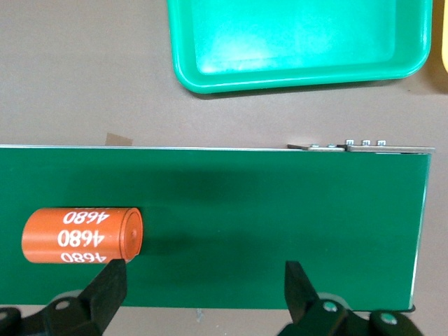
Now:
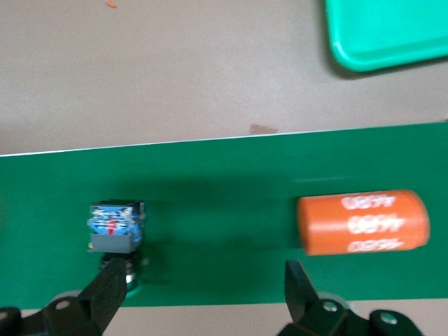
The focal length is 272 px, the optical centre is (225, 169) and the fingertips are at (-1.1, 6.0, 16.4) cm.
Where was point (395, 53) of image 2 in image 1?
[234, 80]
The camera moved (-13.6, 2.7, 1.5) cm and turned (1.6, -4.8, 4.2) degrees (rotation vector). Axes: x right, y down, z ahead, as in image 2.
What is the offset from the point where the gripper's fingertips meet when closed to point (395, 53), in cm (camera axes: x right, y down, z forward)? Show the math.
Match in image 1: (234, 80)
Lens distortion: small
Without the rotation = (234, 80) rotated by (-1.6, 4.8, -4.2) degrees = (250, 87)
Shift in x = 250 − 395 = -145 px
Pixels from centre = 250 − 225 = 25 px
Depth = (focal length × move right − pixels from centre × move ahead) / shift = (272 × (-13.6) − 25 × 1.5) / (-145) = (-3699.2 − 37.5) / (-145) = -3736.7 / (-145) = 25.8 cm
Right of the camera ≈ 16.4 cm
Down from the camera ≈ -11.1 cm
Offset = (right, down, depth) − fingertips = (16.4, -11.1, 25.8) − (-1.1, 6.0, 16.4) = (17.5, -17.1, 9.4) cm
Is that point where the fingertips would close? no
